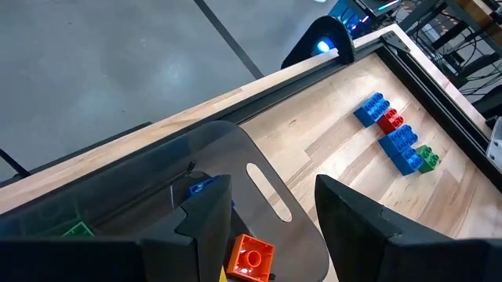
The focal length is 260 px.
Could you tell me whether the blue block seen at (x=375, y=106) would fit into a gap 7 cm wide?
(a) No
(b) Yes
(b)

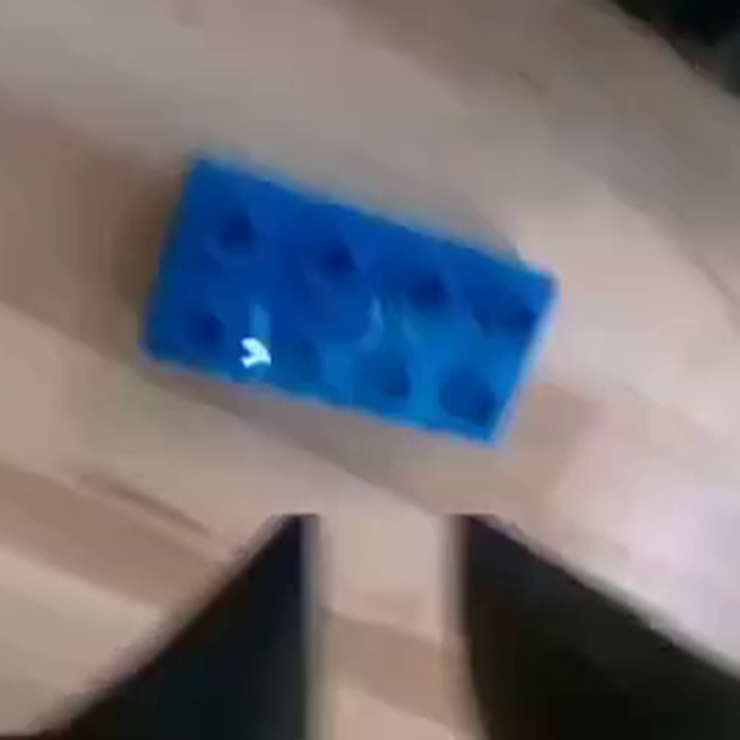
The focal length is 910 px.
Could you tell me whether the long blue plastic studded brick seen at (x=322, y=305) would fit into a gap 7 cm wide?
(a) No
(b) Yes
(b)

